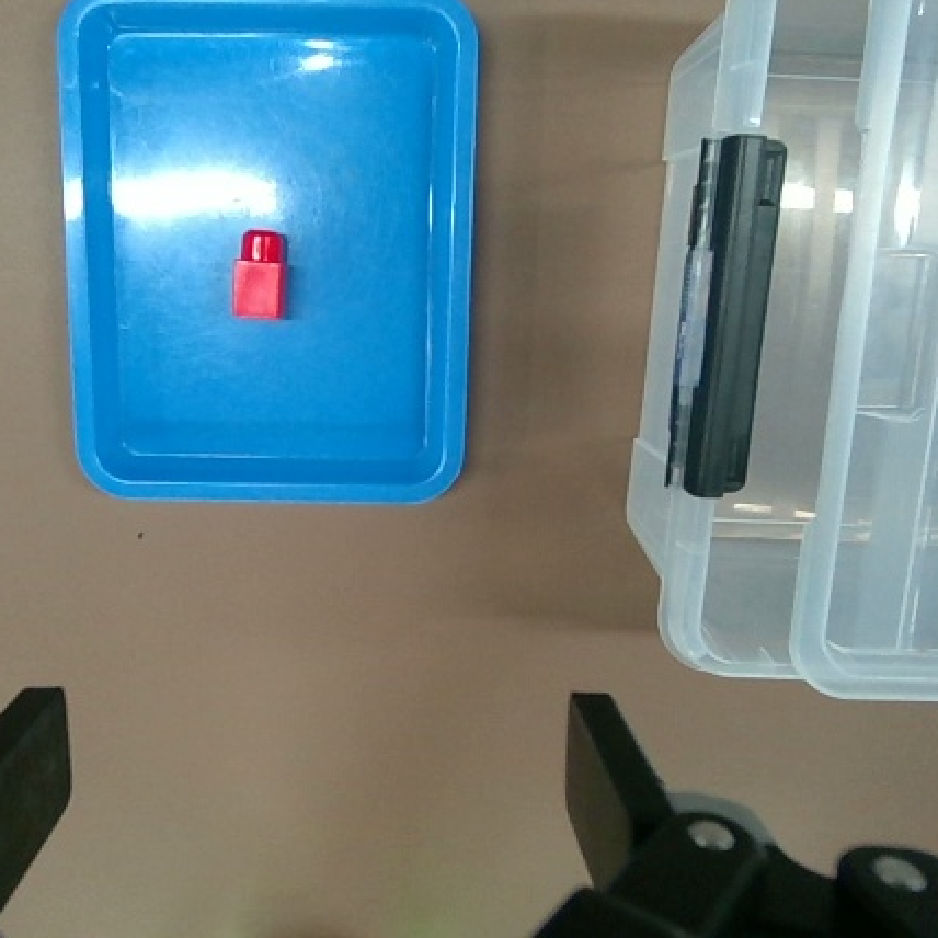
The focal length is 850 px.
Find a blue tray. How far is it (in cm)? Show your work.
Pixel: (299, 110)
Edges: (66, 240), (469, 244)
Span in pixels = √((469 - 66)² + (244 - 240)²) = 403 px
Physical span ≈ 26.3 cm
Depth = focal length · physical span / span in pixels = 850 · 26.3 / 403 = 55.5 cm
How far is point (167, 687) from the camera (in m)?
0.639
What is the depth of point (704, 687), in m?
0.640
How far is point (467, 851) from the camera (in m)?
0.667
